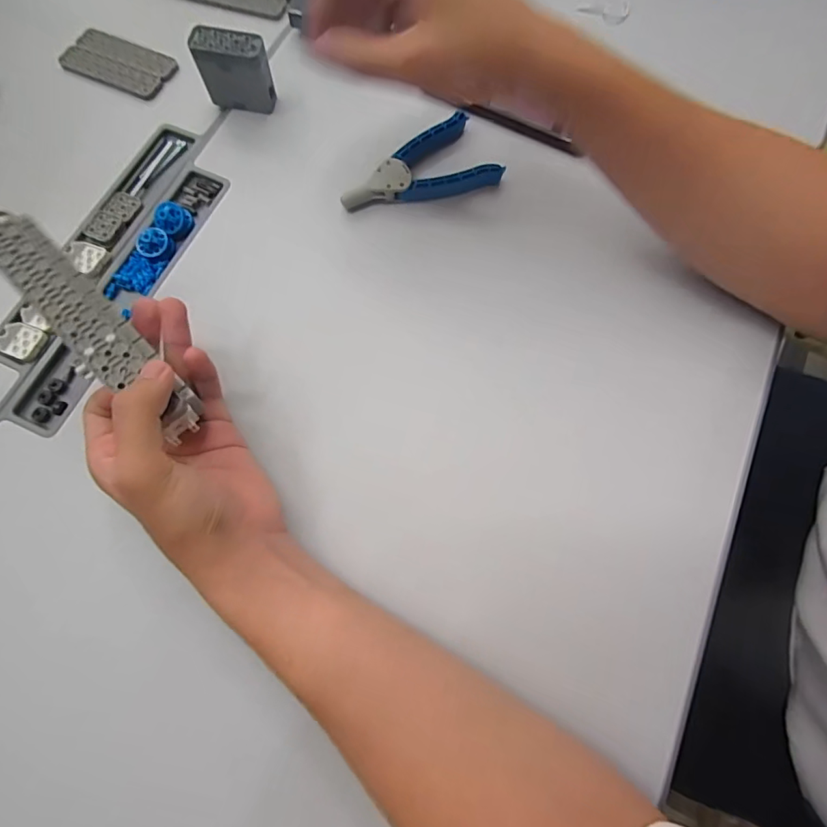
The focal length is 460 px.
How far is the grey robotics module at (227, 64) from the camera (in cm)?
38.5
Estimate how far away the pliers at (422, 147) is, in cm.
38.3
